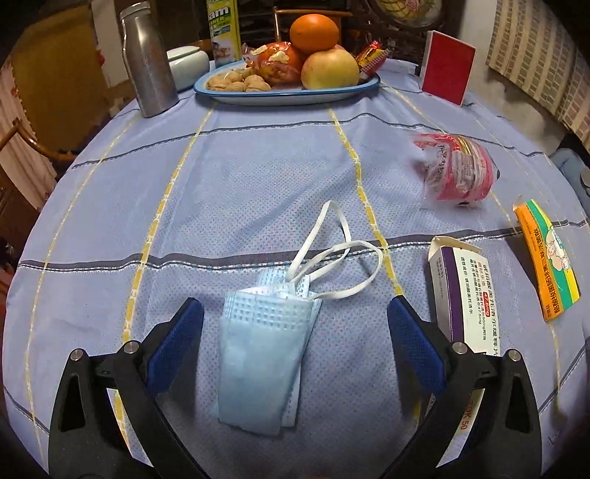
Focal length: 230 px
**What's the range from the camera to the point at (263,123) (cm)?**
22 cm

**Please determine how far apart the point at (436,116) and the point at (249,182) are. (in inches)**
12 in

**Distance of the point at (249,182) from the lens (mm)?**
167 mm

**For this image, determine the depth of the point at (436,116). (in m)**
0.26 m

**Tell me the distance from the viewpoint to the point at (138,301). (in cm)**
11 cm

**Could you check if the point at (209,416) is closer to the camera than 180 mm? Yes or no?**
yes

